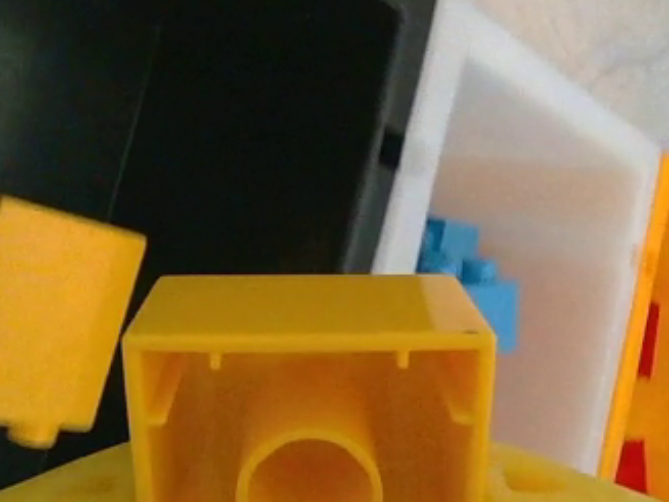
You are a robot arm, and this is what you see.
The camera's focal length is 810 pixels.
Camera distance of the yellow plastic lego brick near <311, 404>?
Approximately 7.6 centimetres.
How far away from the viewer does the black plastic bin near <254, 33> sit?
It's 17.1 centimetres away.
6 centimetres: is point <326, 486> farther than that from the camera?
yes
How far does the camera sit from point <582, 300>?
24.4 centimetres or so.
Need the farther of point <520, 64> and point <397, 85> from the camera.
The more distant is point <520, 64>.
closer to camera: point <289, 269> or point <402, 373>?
Point <402, 373> is closer to the camera.
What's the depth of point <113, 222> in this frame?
I'd say 19.5 centimetres.
